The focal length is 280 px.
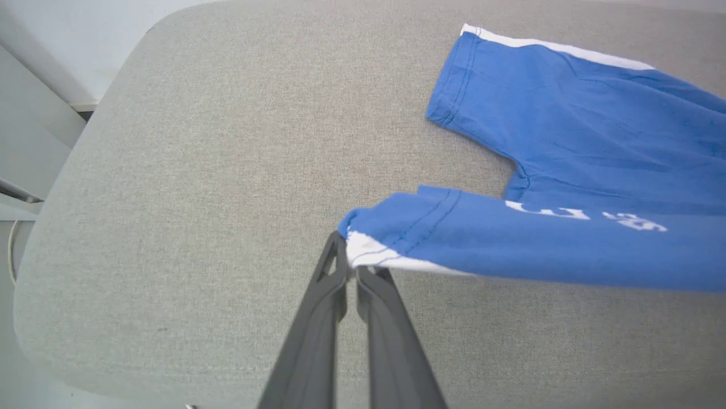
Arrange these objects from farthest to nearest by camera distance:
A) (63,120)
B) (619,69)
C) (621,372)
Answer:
(63,120), (619,69), (621,372)

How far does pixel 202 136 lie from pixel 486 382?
1.043 feet

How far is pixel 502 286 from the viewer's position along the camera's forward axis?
0.207 m

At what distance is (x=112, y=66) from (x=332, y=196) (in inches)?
33.52

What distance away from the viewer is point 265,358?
7.82 inches

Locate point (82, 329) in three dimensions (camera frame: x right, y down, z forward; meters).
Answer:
(-0.216, 0.102, 0.208)

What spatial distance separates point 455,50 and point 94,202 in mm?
390

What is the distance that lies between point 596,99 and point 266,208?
306mm

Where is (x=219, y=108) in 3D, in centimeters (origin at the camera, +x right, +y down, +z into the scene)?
(-14.5, -9.3, 28.5)

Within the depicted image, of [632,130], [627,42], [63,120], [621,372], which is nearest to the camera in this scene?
[621,372]

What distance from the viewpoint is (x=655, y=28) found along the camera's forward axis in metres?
0.333

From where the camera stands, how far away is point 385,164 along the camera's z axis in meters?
0.239

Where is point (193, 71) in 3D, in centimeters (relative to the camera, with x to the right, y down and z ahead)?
(-19.6, -15.0, 32.3)

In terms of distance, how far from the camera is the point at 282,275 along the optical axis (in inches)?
8.44

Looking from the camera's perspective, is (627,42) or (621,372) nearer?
(621,372)

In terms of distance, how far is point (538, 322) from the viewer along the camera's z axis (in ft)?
0.657

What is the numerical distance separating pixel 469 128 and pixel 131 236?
30.7 centimetres

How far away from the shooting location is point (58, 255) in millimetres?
237

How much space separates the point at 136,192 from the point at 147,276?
0.273 ft

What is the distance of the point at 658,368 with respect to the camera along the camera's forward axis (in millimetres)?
188

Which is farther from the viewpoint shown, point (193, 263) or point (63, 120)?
point (63, 120)

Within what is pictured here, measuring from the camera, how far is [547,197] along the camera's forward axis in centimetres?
20.2

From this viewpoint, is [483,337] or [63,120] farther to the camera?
[63,120]
